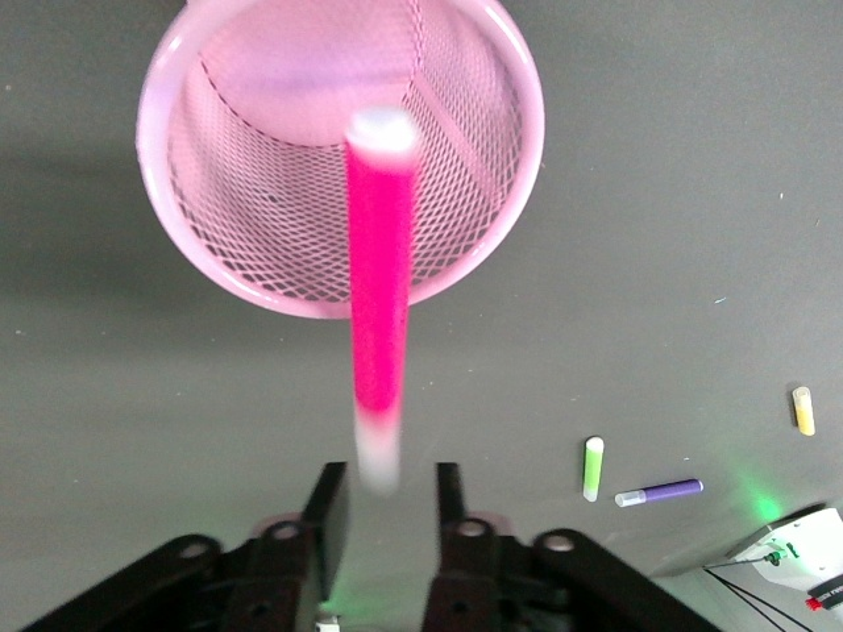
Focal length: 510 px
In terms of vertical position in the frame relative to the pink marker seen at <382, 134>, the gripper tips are further down.
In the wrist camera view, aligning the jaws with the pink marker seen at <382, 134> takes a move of 0.5 centimeters to the left and 12.8 centimeters up.
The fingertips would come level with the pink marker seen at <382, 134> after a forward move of 3.2 centimeters.
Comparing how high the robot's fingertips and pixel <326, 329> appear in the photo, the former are lower.
